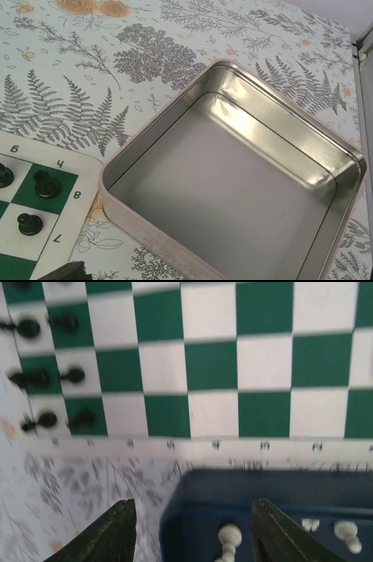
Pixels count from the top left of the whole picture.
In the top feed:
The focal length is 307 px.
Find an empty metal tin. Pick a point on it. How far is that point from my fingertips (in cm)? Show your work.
Where the fingertips would meet: at (237, 278), depth ≈ 9.5 cm
Empty metal tin: at (235, 188), depth ≈ 30.5 cm
Forward = object depth − fingertip depth = 30.5 − 9.5 = 21.0 cm
Right of the fingertips ≈ 0.1 cm
Down from the fingertips ≈ -1.5 cm
Straight-line distance = √(forward² + right² + down²) = √(21.0² + 0.1² + (-1.5)²) = 21.1 cm
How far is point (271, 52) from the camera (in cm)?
41.3
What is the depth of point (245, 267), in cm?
27.3
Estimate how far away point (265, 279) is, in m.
0.273
